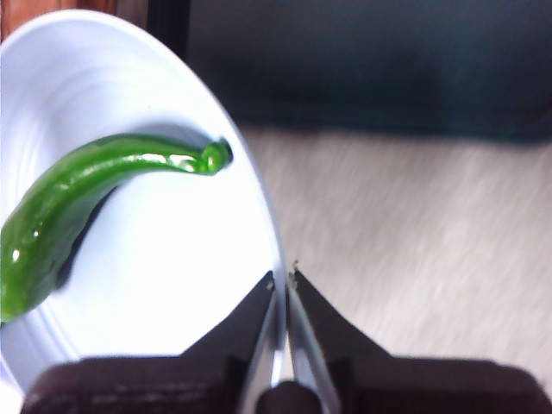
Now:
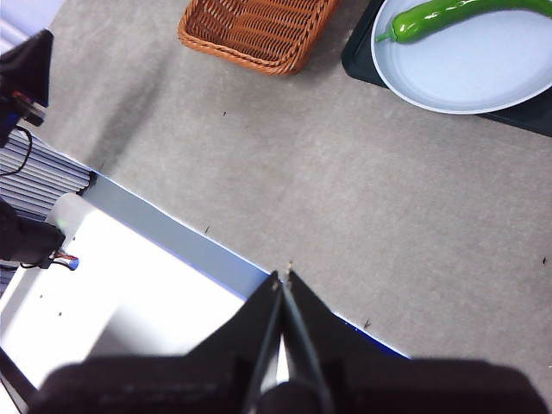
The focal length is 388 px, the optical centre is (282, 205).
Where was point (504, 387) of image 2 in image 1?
on the gripper
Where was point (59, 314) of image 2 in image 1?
out of view
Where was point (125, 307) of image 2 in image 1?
out of view
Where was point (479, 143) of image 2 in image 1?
[380, 188]
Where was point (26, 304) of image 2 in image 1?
out of view
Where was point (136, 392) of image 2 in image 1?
on the gripper
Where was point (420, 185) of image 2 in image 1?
[316, 278]
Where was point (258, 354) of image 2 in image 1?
on the gripper
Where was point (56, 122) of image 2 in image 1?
out of view
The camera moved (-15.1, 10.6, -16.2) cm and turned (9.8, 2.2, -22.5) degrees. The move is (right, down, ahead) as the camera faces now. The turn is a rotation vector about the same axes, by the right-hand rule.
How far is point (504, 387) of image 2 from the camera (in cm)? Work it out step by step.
In image 1: it moves with the camera, so can't triangulate
Estimated depth ~ 5.3 cm
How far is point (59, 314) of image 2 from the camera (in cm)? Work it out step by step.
In image 1: out of view, so can't triangulate
Estimated depth ~ 53.1 cm
